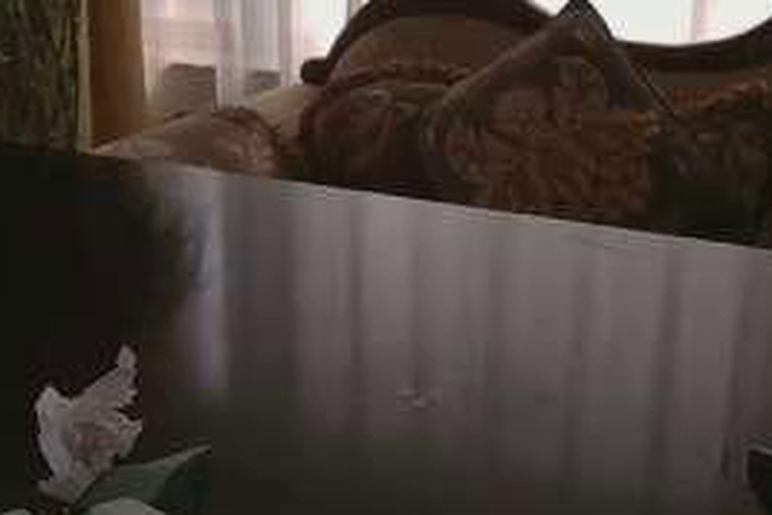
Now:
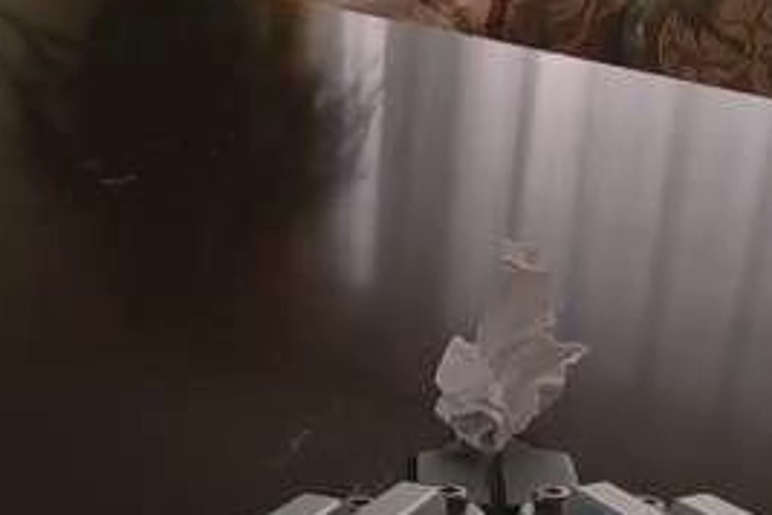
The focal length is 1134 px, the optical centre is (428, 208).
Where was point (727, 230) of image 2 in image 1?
[374, 307]
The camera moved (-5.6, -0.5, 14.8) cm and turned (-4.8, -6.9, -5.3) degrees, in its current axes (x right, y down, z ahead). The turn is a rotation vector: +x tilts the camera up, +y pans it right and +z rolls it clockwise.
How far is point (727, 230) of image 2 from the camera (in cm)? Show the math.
Same point in image 1: (374, 307)
Lens distortion: small
Without the rotation = (374, 307) rotated by (4.8, 6.9, 5.3) degrees = (506, 213)
Disparity in x = 506 − 727 = -221 px
Pixels from centre = 506 − 428 = 78 px
Depth = (focal length × move right − pixels from centre × move ahead) ÷ disparity = (1134 × (-5.6) − 78 × 14.8) ÷ (-221) = (-6350.4 − 1154.4) ÷ (-221) = -7504.8 ÷ (-221) = 34.0 cm
